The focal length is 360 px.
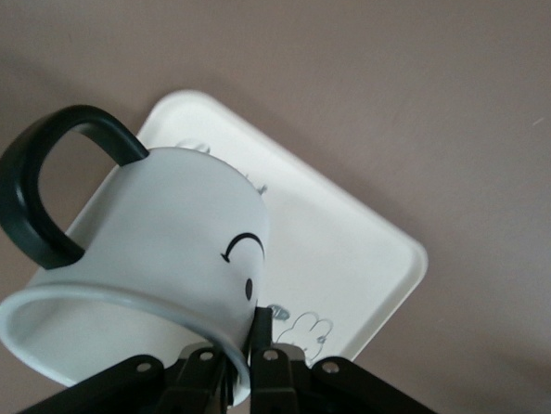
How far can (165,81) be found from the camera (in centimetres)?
28.4

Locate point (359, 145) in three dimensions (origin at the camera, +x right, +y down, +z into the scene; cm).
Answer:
(7.6, -5.6, 32.7)

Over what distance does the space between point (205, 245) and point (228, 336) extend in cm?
3.7

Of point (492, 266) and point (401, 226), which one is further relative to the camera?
point (492, 266)

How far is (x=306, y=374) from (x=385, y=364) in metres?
0.34

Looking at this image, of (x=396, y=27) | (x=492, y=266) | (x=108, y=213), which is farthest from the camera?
(x=492, y=266)

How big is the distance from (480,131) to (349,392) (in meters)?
0.32

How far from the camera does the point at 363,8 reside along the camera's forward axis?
29.1 centimetres

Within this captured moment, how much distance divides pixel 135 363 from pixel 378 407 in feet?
0.24

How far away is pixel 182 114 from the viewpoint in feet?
0.95

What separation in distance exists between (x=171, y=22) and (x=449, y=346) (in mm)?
442

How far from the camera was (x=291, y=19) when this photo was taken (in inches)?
11.23

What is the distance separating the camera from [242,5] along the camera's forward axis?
277mm

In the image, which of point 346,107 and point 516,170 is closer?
point 346,107

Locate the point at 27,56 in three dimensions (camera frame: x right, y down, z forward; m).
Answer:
(-0.186, -0.113, 0.263)

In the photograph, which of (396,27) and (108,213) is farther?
(396,27)

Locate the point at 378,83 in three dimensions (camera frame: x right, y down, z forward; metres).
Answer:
(0.090, -0.108, 0.313)

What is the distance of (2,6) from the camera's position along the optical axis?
252 mm

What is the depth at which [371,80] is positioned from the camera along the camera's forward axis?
311mm

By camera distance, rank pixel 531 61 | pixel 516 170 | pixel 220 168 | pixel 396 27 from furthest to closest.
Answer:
pixel 516 170, pixel 531 61, pixel 396 27, pixel 220 168

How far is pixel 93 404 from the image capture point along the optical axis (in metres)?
0.09

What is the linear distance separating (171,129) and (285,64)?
0.11m

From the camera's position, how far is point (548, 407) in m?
0.48
